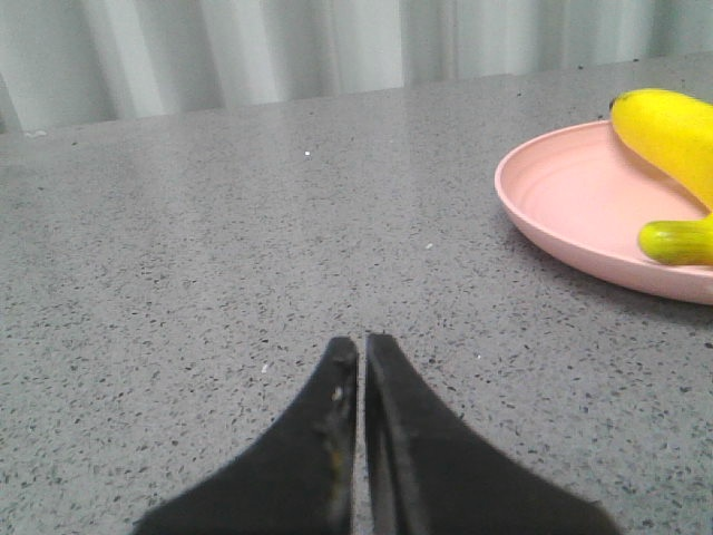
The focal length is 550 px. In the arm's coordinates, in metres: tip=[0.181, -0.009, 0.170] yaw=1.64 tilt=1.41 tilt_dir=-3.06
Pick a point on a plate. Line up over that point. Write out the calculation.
Plate: pixel (575, 190)
Spot straight below the gripper: below the picture
Offset right in the picture ≈ 0.132 m
Offset up in the picture ≈ 0.221 m
Picture right, in the arm's axes = (cos(yaw), sin(yaw)) = (cos(1.64), sin(1.64)) = (-0.069, 0.998)
Picture up, in the arm's axes = (-sin(yaw), cos(yaw)) = (-0.998, -0.069)
Move = offset right × picture right + offset up × picture up = 0.132 × (-0.069, 0.998) + 0.221 × (-0.998, -0.069) = (-0.230, 0.116) m
Target = tip + move = (0.181, -0.009) + (-0.230, 0.116) = (-0.049, 0.107) m
Length of the move = √((-0.230)² + 0.116²) = 0.258 m
Already lined up (within 0.02 m)? 0.258 ≥ 0.02, so no
